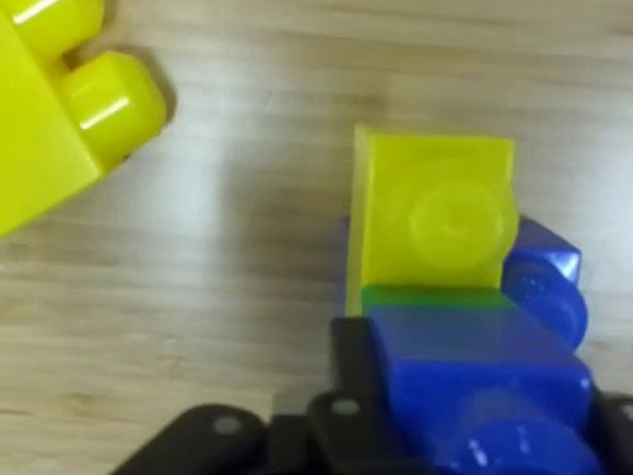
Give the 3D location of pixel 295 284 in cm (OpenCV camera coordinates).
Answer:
(-0.7, 1.5, 25.5)

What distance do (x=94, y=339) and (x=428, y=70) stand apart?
5.28 inches

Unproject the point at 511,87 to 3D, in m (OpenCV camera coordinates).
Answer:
(0.058, -0.045, 0.242)

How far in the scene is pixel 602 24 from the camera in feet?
0.782

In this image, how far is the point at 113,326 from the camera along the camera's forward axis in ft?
0.840

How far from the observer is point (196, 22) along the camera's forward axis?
9.23 inches

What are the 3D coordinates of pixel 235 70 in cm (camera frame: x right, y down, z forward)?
(-2.4, -4.9, 23.8)

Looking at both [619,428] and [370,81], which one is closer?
[619,428]

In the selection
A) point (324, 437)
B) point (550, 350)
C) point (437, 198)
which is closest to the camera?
point (324, 437)

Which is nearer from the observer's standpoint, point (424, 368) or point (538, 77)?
point (424, 368)

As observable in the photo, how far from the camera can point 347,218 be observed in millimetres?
250

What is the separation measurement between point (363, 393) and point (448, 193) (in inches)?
2.26

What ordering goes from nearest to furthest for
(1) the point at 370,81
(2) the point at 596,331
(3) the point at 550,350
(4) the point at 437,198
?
(3) the point at 550,350
(4) the point at 437,198
(1) the point at 370,81
(2) the point at 596,331

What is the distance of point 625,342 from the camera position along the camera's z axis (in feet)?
0.866

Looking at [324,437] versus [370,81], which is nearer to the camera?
[324,437]

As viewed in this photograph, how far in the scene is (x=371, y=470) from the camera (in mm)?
101

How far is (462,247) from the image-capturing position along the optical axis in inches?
6.79

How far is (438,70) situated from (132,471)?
0.552 feet

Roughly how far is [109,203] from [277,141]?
2.16 inches

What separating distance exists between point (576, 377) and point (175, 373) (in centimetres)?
15.9

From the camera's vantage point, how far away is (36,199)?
0.708 ft

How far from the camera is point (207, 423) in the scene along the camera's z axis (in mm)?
117

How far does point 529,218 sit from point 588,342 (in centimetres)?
5.1
